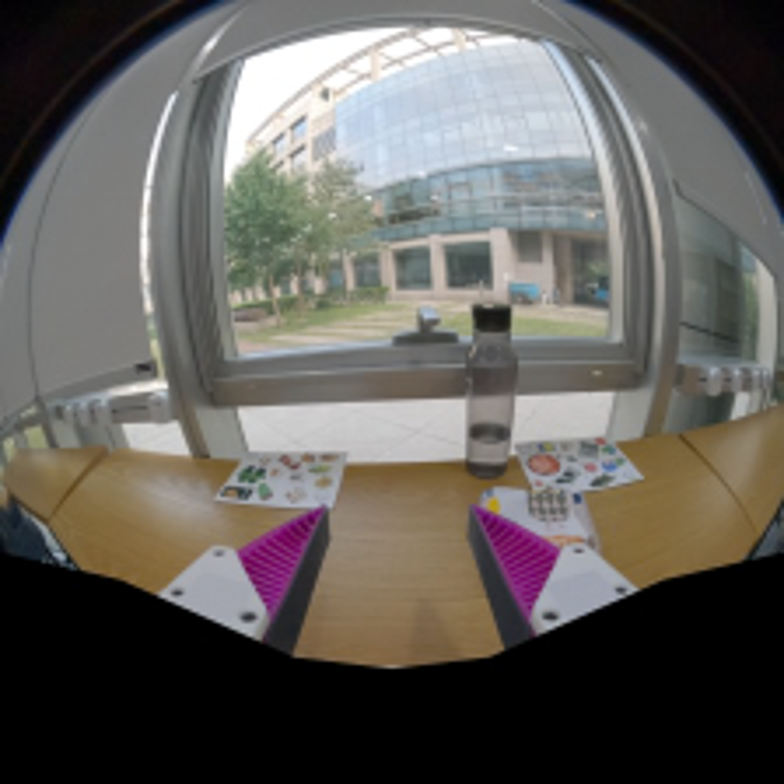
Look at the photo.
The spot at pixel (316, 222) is 41 centimetres above the table.
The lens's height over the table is 30 centimetres.
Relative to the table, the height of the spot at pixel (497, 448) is 5 centimetres.
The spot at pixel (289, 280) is 31 centimetres above the table.
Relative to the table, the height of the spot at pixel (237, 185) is 54 centimetres.
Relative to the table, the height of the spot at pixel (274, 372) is 15 centimetres.
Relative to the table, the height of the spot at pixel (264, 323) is 23 centimetres.
